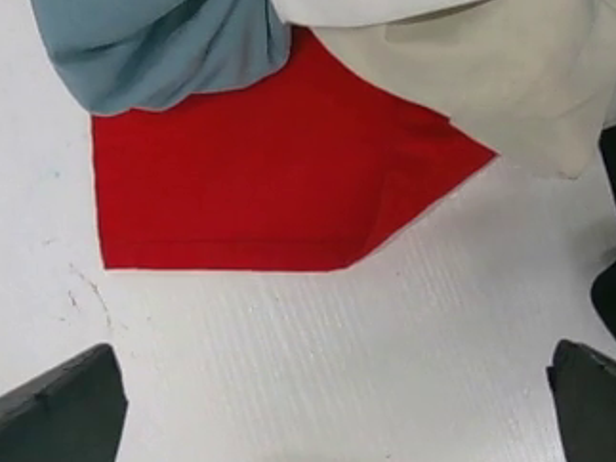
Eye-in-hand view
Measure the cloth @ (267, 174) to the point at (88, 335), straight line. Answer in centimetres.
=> 13.8
